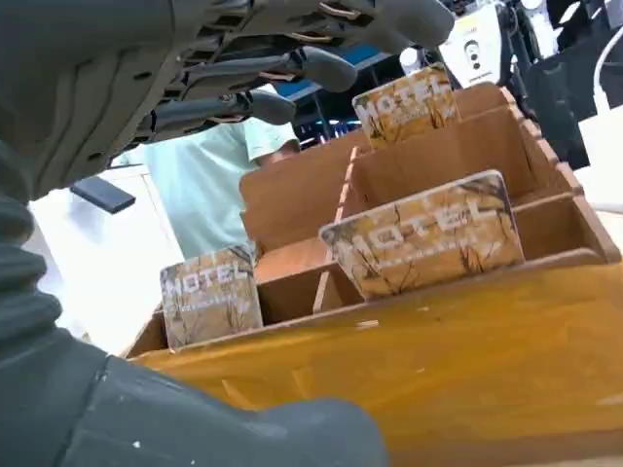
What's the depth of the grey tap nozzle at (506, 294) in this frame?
no grey tap nozzle visible

